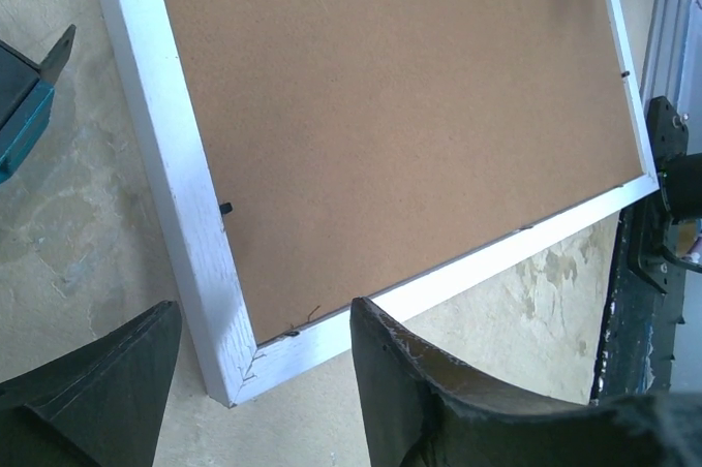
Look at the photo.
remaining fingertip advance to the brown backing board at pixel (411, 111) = 14.5 cm
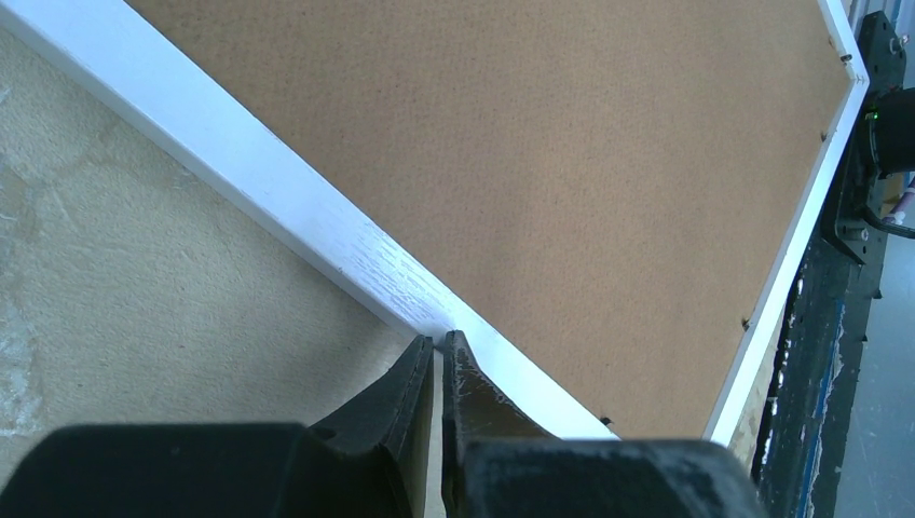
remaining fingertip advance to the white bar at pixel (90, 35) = 3.6 cm
